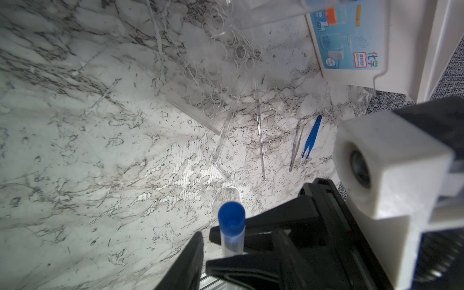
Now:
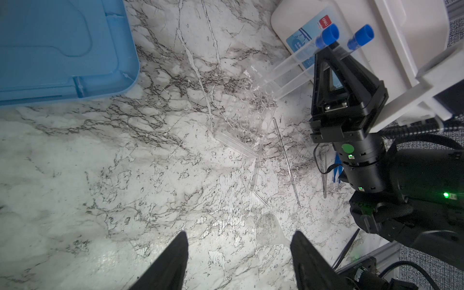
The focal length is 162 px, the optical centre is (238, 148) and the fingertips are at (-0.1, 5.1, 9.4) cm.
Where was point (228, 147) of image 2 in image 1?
[183, 112]
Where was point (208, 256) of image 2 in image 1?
[153, 232]
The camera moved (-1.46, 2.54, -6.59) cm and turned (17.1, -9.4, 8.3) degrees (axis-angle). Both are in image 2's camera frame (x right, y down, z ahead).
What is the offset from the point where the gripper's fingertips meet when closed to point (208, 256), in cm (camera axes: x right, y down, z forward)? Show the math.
In image 1: (153, 232)
Lens distortion: small
Corrected for the turn = (153, 232) rotated by (-17.1, 9.4, -8.3) degrees = (187, 310)
Parallax in y = 310 - 256 = 54 px
Pixels from centre = 310 - 148 = 162 px
Depth = (focal length * move down - pixels from centre * move ahead) / parallax = (162 * 2.54 - 162 * (-6.59)) / 54 = (411.48 - (-1067.58)) / 54 = 1479.06 / 54 = 27.4 cm
Right of the camera: about -5.1 cm
Down from the camera: about 17.0 cm
From the fingertips = (right, down, depth) - fingertips = (-5.1, 17.0, 27.4) - (-0.1, 5.1, 9.4) = (-5.0, 11.9, 18.0) cm
Between the fingers? no
